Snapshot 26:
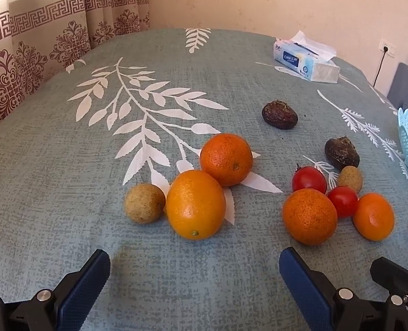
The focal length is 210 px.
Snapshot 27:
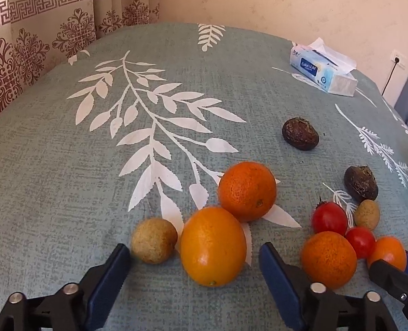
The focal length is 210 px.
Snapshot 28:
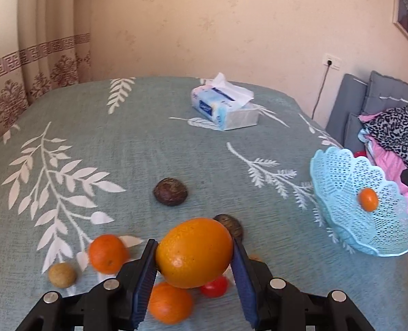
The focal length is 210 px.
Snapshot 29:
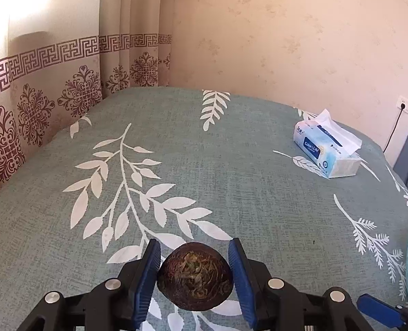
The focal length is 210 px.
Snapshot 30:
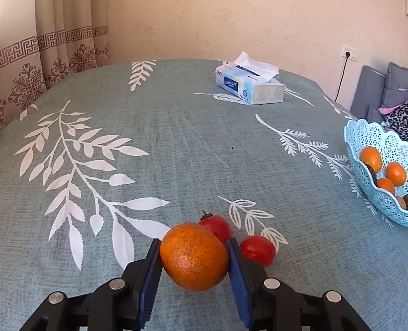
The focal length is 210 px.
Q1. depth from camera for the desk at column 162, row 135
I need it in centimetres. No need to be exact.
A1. about 28 cm

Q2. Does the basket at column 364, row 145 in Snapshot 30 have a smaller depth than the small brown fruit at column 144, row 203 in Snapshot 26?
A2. no

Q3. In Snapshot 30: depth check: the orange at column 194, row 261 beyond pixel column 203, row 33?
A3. no

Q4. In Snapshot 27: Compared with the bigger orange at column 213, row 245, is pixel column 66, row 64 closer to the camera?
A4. no

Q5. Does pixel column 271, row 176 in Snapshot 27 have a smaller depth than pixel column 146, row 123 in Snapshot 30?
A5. yes

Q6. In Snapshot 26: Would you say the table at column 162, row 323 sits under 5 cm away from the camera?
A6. no

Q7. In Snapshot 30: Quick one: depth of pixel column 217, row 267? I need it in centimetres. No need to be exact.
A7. about 9 cm

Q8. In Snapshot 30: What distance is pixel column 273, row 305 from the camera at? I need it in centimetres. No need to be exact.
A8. about 6 cm

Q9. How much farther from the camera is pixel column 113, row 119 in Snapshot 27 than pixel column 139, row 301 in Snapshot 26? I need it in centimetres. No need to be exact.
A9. 10 cm

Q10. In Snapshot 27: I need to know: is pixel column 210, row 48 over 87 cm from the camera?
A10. no

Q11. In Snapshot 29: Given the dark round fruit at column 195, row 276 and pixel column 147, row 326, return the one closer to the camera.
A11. the dark round fruit at column 195, row 276

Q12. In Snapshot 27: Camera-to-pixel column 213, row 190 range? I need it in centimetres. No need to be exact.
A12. about 15 cm

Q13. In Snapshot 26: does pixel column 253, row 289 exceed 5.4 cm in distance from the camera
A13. yes

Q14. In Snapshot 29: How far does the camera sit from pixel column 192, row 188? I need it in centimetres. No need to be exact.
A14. about 26 cm

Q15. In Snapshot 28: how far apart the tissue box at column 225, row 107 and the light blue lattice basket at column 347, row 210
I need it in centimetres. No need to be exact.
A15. about 28 cm

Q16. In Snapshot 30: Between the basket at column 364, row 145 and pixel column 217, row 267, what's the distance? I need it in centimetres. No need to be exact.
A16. about 33 cm

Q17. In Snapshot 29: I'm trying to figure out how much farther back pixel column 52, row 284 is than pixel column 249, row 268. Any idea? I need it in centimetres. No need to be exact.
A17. about 5 cm

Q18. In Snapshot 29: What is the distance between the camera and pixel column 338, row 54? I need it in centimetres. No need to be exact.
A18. about 86 cm

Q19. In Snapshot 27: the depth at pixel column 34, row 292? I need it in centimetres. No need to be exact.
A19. about 8 cm

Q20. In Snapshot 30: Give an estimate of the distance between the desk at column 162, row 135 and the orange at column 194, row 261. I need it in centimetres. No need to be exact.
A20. about 21 cm

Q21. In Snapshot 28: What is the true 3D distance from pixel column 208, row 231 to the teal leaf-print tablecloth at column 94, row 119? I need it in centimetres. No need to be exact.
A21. about 38 cm

